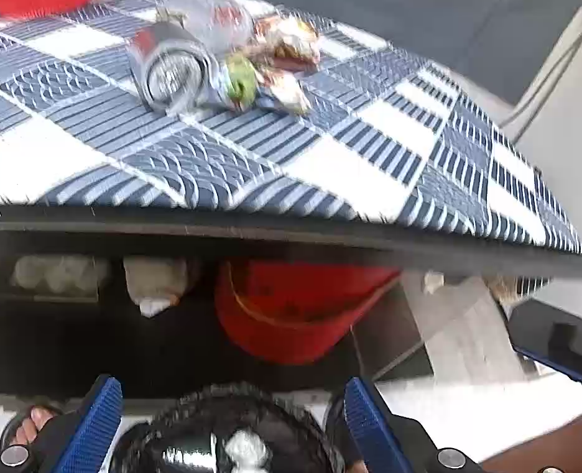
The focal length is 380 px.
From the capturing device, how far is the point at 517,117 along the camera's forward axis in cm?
91.6

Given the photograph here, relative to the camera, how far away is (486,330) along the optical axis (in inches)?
36.48

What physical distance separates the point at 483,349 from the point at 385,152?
754mm

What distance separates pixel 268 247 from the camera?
0.24m

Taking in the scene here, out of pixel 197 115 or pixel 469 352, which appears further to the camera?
pixel 469 352

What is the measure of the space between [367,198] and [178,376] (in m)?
0.41

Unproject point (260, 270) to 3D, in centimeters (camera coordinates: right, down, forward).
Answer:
(-3.5, 3.9, 44.6)

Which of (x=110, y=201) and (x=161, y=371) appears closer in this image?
(x=110, y=201)

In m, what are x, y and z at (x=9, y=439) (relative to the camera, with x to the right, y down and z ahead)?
(-0.417, 0.298, 0.401)

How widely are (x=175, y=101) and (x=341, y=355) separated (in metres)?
0.53

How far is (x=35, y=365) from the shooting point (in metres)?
0.46

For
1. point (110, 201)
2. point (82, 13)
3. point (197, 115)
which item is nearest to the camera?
point (110, 201)

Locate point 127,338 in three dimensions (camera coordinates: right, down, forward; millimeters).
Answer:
(-251, 155, 542)

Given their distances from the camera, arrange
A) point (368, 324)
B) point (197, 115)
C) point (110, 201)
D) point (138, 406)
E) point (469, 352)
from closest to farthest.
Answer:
point (110, 201) → point (197, 115) → point (138, 406) → point (368, 324) → point (469, 352)

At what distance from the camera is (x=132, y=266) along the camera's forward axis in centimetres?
55.2

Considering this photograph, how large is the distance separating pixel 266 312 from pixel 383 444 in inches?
16.06

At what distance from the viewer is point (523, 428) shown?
75.8 cm

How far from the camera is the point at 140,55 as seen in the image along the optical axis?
0.26m

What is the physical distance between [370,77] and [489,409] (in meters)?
0.76

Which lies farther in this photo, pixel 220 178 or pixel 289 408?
pixel 289 408

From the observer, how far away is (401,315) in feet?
2.17

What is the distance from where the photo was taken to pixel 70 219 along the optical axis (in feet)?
0.61

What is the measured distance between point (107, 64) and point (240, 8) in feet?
0.47
